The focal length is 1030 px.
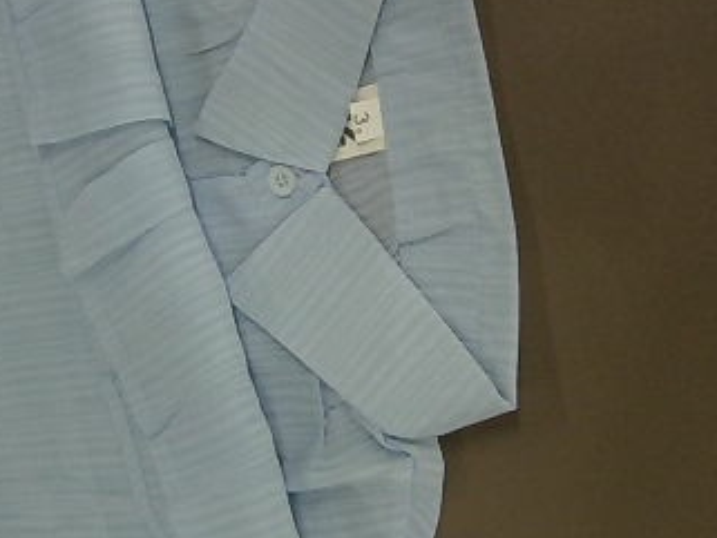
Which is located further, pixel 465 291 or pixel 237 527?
pixel 237 527

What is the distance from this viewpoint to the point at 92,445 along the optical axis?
1.449 ft

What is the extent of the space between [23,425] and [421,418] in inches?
7.34

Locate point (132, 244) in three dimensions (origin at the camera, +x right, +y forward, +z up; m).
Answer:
(-0.094, 0.423, 0.010)

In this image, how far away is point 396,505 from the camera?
39.5 cm

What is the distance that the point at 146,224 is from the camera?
1.380ft

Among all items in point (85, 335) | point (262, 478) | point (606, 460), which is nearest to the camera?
point (606, 460)

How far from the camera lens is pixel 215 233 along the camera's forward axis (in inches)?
16.45

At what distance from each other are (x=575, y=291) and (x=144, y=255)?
0.172m

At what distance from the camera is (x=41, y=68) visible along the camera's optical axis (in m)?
0.435

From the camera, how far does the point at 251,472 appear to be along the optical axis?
40.6 centimetres

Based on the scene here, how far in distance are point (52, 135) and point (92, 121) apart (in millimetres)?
22

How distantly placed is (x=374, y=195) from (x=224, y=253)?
0.069 meters

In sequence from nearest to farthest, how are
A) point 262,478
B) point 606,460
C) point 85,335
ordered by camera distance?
point 606,460 → point 262,478 → point 85,335

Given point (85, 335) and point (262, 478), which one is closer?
point (262, 478)

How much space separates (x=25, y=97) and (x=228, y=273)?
124 mm

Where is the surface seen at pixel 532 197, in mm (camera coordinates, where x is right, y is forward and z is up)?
(61, 374, 25)

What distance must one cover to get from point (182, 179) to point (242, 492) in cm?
12.8

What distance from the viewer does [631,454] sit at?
0.367 meters

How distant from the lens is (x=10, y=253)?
45.1cm

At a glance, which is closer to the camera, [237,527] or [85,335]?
[237,527]

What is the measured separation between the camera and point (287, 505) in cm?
40.4

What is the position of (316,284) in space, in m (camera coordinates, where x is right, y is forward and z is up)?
(-0.017, 0.402, -0.006)
